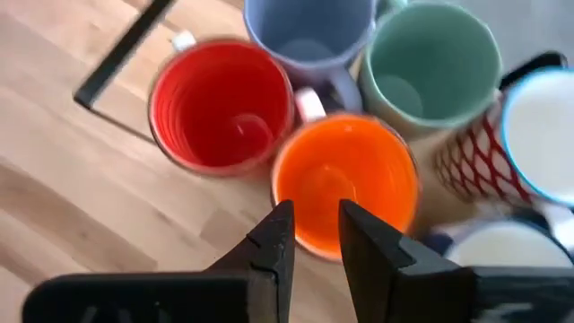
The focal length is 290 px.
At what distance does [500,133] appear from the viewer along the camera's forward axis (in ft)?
0.57

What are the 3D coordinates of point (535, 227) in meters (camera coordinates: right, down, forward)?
(0.142, 0.038, 0.168)

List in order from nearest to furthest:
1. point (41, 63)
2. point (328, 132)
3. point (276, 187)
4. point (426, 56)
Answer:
point (276, 187) → point (328, 132) → point (426, 56) → point (41, 63)

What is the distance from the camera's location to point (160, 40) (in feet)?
1.14

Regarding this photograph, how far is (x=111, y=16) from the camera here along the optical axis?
1.155ft

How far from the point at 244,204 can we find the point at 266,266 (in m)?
0.26

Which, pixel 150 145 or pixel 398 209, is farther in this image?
pixel 150 145

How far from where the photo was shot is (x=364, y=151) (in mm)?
211

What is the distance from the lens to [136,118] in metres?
0.33

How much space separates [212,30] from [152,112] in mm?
217

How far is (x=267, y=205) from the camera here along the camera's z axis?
0.31 m

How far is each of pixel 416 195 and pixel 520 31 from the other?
319 mm

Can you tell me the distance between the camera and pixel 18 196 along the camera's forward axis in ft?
1.03

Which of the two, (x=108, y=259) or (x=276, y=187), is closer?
(x=276, y=187)

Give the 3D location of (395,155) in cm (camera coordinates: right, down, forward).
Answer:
(6.6, -0.4, 18.5)

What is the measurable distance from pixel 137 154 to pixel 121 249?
103 mm

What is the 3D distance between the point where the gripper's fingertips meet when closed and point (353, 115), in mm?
88

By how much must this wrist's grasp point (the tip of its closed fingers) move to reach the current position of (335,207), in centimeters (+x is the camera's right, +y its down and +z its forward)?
(2.9, 2.2, 15.4)

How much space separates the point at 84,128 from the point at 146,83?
0.09 m

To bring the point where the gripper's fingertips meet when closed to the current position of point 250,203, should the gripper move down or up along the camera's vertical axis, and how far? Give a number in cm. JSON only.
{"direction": "down", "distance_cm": 2.5}

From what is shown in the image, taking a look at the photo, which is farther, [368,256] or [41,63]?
[41,63]

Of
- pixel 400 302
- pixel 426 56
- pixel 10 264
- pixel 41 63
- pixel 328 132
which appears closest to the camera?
pixel 400 302

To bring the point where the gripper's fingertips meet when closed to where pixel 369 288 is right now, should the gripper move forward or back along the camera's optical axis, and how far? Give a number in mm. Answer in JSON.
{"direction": "back", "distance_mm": 33}

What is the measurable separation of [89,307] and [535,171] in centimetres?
21.4

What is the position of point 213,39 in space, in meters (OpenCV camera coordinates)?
(-0.050, -0.078, 0.184)

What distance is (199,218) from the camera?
311 mm

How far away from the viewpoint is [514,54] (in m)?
0.34
